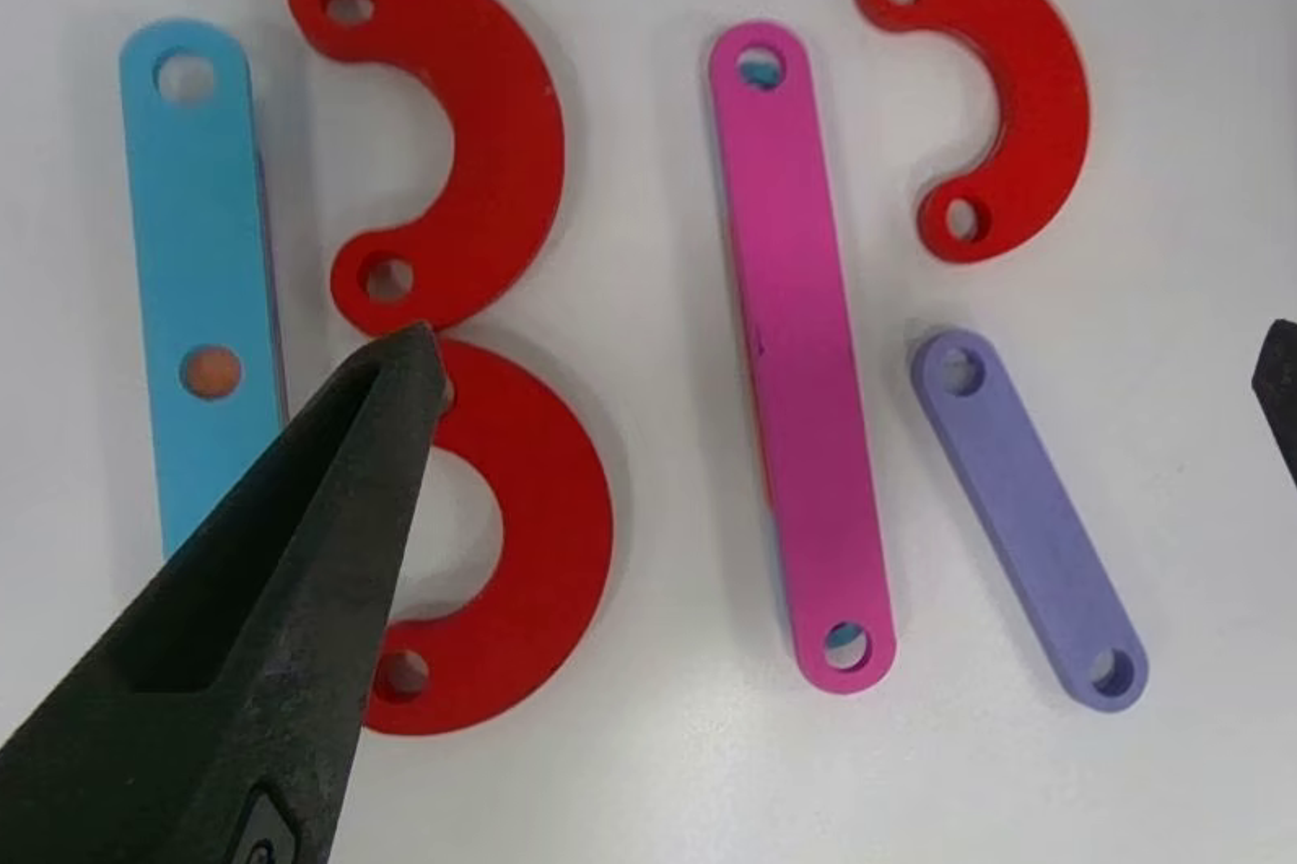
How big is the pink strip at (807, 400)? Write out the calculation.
True size ≈ 13.2 cm
Edges: (750, 23), (852, 690)
Apparent size = sqrt((852 - 750)^2 + (690 - 23)^2) = 675 px
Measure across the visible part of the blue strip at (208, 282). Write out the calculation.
True size ≈ 2.1 cm
Edges: (140, 289), (271, 277)
Apparent size = sqrt((271 - 140)^2 + (289 - 277)^2) = 132 px
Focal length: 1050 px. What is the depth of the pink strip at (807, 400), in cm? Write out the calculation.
Distance from the camera = focal length * true size / apparent size = 1050 * 13.2 / 675 = 20.5 cm
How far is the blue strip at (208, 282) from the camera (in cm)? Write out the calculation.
Distance from the camera = focal length * true size / apparent size = 1050 * 2.1 / 132 = 16.7 cm
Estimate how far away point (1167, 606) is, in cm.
23.2
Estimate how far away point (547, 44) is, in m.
0.205
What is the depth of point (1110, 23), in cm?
23.5
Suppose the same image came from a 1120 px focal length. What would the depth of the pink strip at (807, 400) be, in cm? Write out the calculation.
Distance from the camera = focal length * true size / apparent size = 1120 * 13.2 / 675 = 21.9 cm
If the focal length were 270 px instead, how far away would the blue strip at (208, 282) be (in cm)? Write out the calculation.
Distance from the camera = focal length * true size / apparent size = 270 * 2.1 / 132 = 4.3 cm
